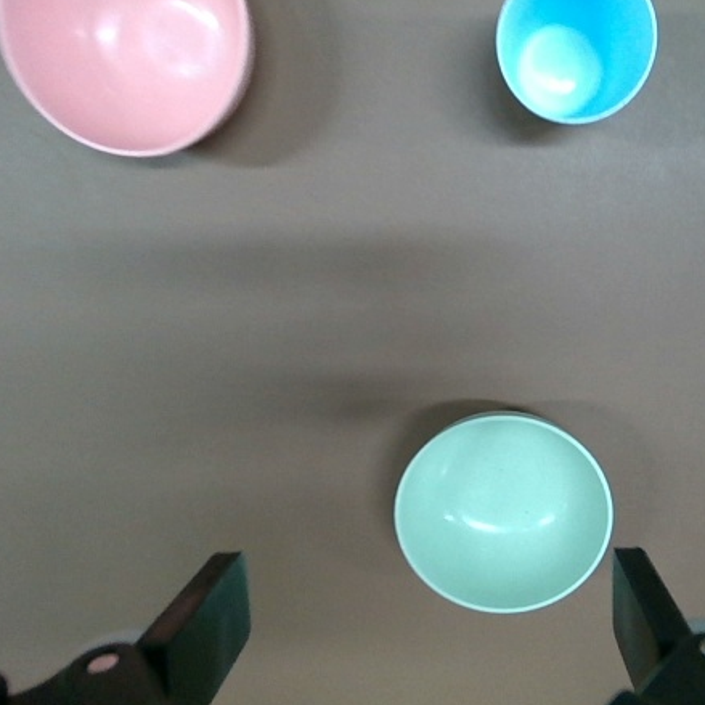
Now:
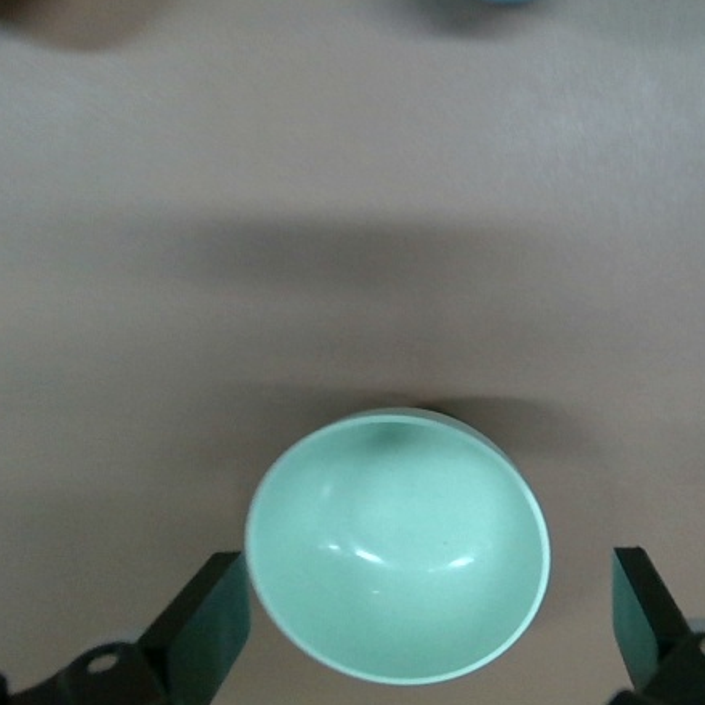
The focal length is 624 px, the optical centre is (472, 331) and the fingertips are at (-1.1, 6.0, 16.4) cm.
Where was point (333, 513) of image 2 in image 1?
[450, 493]
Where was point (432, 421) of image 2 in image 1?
[518, 417]
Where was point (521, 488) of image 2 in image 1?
[588, 459]
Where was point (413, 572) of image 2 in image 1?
[508, 532]
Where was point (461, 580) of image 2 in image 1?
[544, 535]
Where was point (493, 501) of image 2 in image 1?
[567, 473]
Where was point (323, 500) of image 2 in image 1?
[442, 484]
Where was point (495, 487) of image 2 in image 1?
[567, 462]
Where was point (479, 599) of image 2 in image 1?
[558, 548]
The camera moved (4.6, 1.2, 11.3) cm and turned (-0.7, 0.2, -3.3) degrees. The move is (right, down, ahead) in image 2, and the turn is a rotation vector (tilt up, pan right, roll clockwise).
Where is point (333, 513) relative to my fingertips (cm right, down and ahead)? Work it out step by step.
Match in image 1: (450, 493)
Lens distortion: small
With the camera's turn undone = (450, 493) rotated by (0.7, -0.2, 3.3) degrees = (439, 483)
Shift in x = 439 - 333 = 106 px
Pixels from centre = 439 - 472 = -33 px
Depth = (focal length · move right - pixels from centre · move ahead) / shift = (624 · 4.6 - (-33) · 11.3) / 106 = (2870.4 - (-372.9)) / 106 = 3243.3 / 106 = 30.6 cm
Right of the camera = (x - centre x) · depth / focal length = (333 - 472) · 30.6 / 624 = -6.8 cm
Down from the camera = (y - centre y) · depth / focal length = (513 - 331) · 30.6 / 624 = 8.9 cm
Offset = (right, down, depth) - fingertips = (-6.8, 8.9, 30.6) - (-1.1, 6.0, 16.4) = (-5.7, 2.9, 14.2) cm
Between the fingers? no
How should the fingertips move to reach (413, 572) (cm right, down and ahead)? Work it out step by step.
Match in image 1: (508, 532)
Lens distortion: small
With the camera's turn undone = (508, 532) rotated by (0.7, -0.2, 3.3) degrees = (494, 525)
Shift in x = 494 - 413 = 81 px
Pixels from centre = 494 - 472 = 22 px
Depth = (focal length · move right - pixels from centre · move ahead) / shift = (624 · 4.6 - 22 · 11.3) / 81 = (2870.4 - 248.6) / 81 = 2621.8 / 81 = 32.4 cm
Right of the camera = (x - centre x) · depth / focal length = (413 - 472) · 32.4 / 624 = -3.1 cm
Down from the camera = (y - centre y) · depth / focal length = (572 - 331) · 32.4 / 624 = 12.5 cm
Offset = (right, down, depth) - fingertips = (-3.1, 12.5, 32.4) - (-1.1, 6.0, 16.4) = (-2.0, 6.5, 16.0) cm
Between the fingers? no
